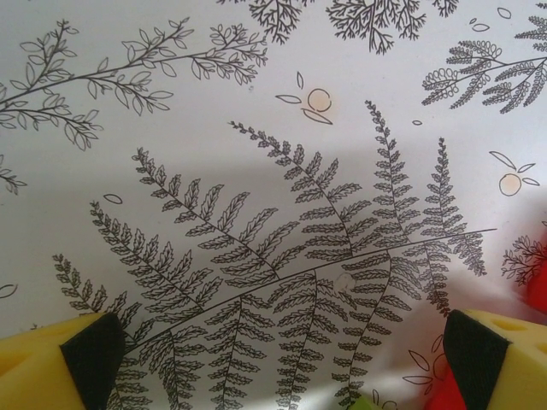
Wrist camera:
- Depth estimate for pixel [348, 257], please.
- 10.7 cm
- What is the depth value of pixel [326, 271]?
- 10.6 cm
- How much is the distance from pixel [326, 271] to pixel [4, 142]?
- 10.0 cm
- Is the gap between the camera and pixel [513, 74] smaller than 20 cm? Answer yes or no.
- yes
- Pixel [409, 89] and pixel [28, 198]: distance?
- 11.9 cm
- Looking at this photo, what's the depth of pixel [4, 142]?
- 9.1 cm
- Find the depth of pixel [165, 81].
- 9.6 cm
- Camera-to-pixel [409, 89] range?
- 10.8 cm
